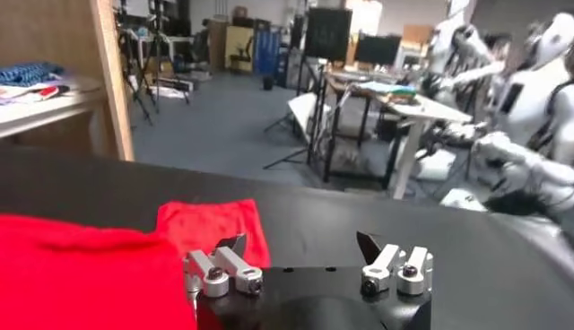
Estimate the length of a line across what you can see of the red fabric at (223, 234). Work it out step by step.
Physical size ≈ 13.2 cm
Opposite edges: (160, 234), (263, 234)
Size in the image = 263 − 160 = 103 px
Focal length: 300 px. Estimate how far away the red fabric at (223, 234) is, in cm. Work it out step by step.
Distance from the camera = focal length × physical size ÷ size in the image = 300 × 13.2 ÷ 103 = 38.4 cm
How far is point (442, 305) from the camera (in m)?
0.338
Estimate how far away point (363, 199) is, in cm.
54.0
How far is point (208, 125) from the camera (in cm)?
343.0
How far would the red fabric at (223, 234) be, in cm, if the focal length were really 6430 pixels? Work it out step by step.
Distance from the camera = focal length × physical size ÷ size in the image = 6430 × 13.2 ÷ 103 = 824.0 cm
